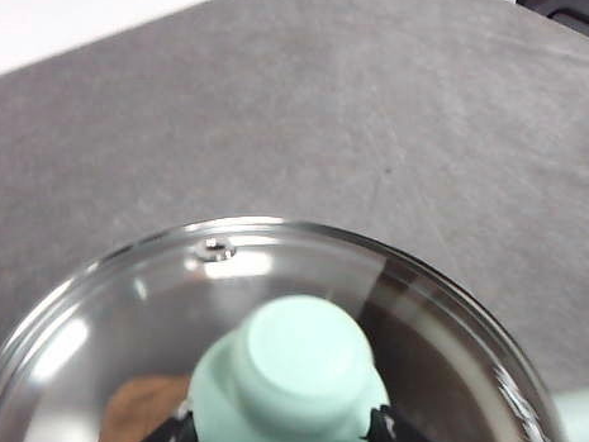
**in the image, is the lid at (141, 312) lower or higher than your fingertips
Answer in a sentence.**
In the image, the lid at (141, 312) appears higher than the fingertips.

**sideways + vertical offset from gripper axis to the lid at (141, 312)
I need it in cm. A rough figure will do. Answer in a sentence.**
I'd say 5 cm left and 0 cm up.

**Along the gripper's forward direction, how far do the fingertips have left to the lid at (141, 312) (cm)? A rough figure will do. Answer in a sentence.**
I'd say 5 cm.

